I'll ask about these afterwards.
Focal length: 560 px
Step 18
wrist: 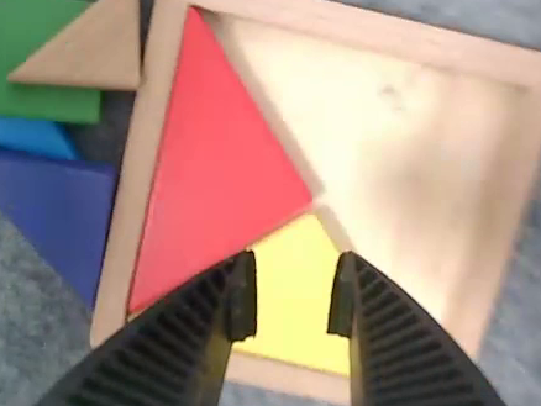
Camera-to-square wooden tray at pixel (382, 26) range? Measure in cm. 17.5cm
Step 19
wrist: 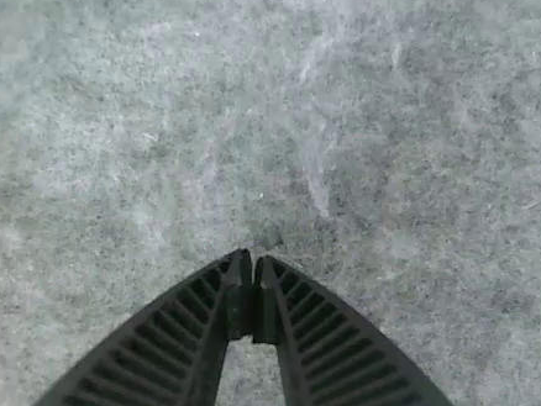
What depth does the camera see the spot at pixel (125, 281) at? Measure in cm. 14.7cm
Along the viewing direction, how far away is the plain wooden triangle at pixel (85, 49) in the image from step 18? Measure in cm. 16.5cm
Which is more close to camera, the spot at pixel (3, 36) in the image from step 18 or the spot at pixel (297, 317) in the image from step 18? The spot at pixel (3, 36) in the image from step 18
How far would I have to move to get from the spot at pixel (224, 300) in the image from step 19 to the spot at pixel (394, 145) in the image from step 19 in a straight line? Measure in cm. 6.6cm
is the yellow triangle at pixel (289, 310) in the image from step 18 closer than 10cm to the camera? No
